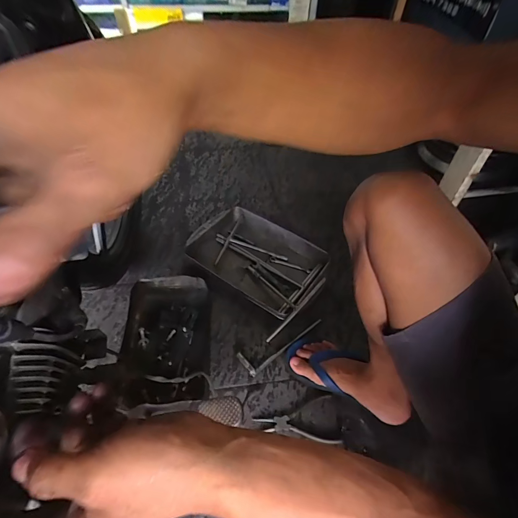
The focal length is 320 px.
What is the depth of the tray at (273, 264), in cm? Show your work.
Edge pixels: (194, 231), (304, 304)
Actual size across the view ≈ 35.5 cm
Apparent size = √((304 - 194)² + (304 - 231)²) = 132 px
Depth = focal length × actual size / apparent size = 320 × 35.5 / 132 = 86.1 cm
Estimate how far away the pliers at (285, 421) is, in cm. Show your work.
Edge pixels: (252, 418), (331, 398)
Actual size across the view ≈ 15.9 cm
Apparent size = √((331 - 252)² + (418 - 398)²) = 81 px
Depth = focal length × actual size / apparent size = 320 × 15.9 / 81 = 62.8 cm
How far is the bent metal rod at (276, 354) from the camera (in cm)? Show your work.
Edge pixels: (251, 376), (321, 319)
Actual size across the view ≈ 20.6 cm
Apparent size = √((321 - 251)² + (376 - 319)²) = 90 px
Depth = focal length × actual size / apparent size = 320 × 20.6 / 90 = 73.2 cm
